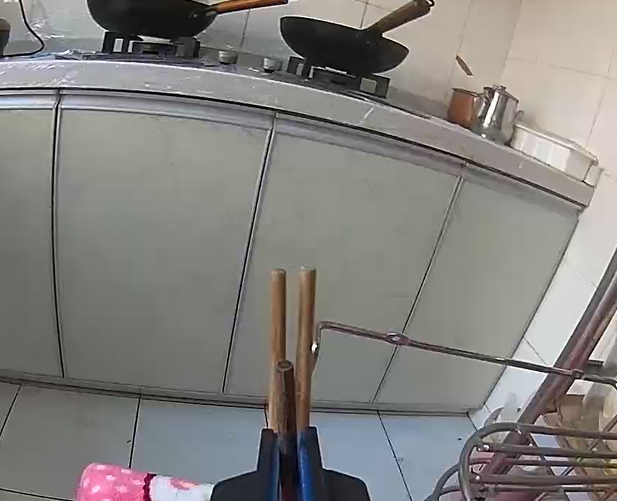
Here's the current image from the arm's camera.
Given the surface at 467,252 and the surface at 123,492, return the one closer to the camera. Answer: surface at 123,492
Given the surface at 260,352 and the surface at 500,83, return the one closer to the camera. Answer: surface at 260,352
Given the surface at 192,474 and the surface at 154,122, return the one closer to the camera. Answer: surface at 154,122
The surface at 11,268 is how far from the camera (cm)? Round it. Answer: 78
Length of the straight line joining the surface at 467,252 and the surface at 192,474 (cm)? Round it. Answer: 79
